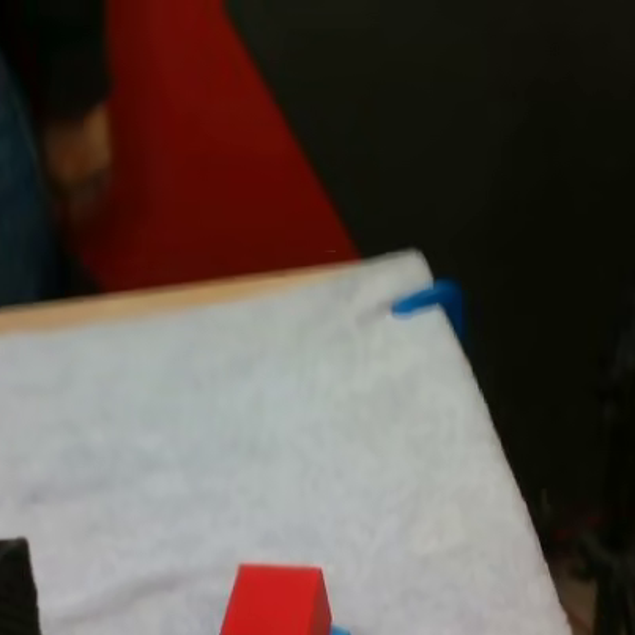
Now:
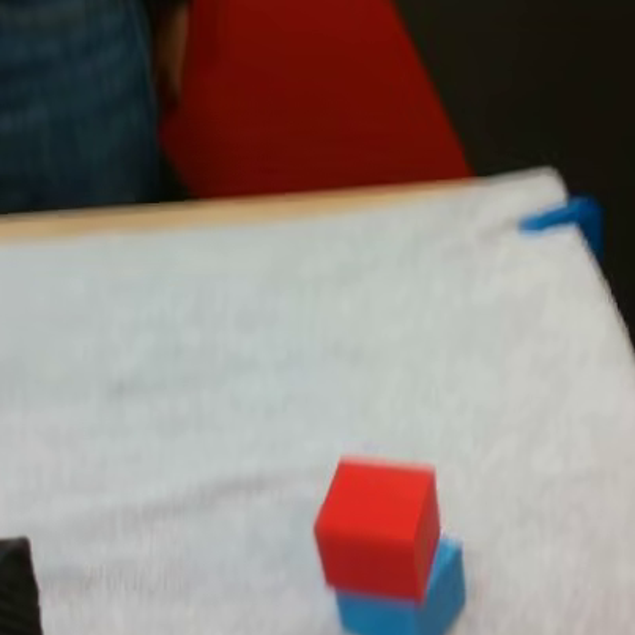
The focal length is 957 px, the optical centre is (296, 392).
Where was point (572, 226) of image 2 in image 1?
[437, 307]
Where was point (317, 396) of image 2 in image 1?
[218, 490]
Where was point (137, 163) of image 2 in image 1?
[33, 255]
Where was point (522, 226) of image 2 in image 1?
[394, 308]
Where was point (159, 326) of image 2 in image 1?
[66, 429]
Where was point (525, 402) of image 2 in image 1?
[403, 484]
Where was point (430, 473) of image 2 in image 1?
[318, 573]
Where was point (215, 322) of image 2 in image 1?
[119, 421]
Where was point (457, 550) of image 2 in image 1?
out of view
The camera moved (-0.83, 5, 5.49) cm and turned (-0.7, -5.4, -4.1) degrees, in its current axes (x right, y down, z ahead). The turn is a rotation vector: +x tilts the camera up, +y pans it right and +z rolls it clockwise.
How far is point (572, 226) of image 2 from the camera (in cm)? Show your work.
In image 1: (437, 307)
Lens distortion: small
With the camera's turn undone = (437, 307) rotated by (0.7, 5.4, 4.1) degrees = (537, 307)
Shift in y = 307 − 226 = 81 px
Pixels from centre = 307 − 392 = -85 px
Depth = (focal length × move down − pixels from centre × move ahead) ÷ shift = (957 × 5 − (-85) × 5.49) ÷ 81 = (4785 − (-466.65)) ÷ 81 = 5251.65 ÷ 81 = 64.8 cm
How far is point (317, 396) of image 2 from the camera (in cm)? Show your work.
In image 1: (218, 490)
Lens distortion: small
With the camera's turn undone = (218, 490) rotated by (0.7, 5.4, 4.1) degrees = (302, 475)
Shift in y = 475 − 396 = 79 px
Pixels from centre = 475 − 392 = 83 px
Depth = (focal length × move down − pixels from centre × move ahead) ÷ shift = (957 × 5 − 83 × 5.49) ÷ 79 = (4785 − 455.67) ÷ 79 = 4329.33 ÷ 79 = 54.8 cm
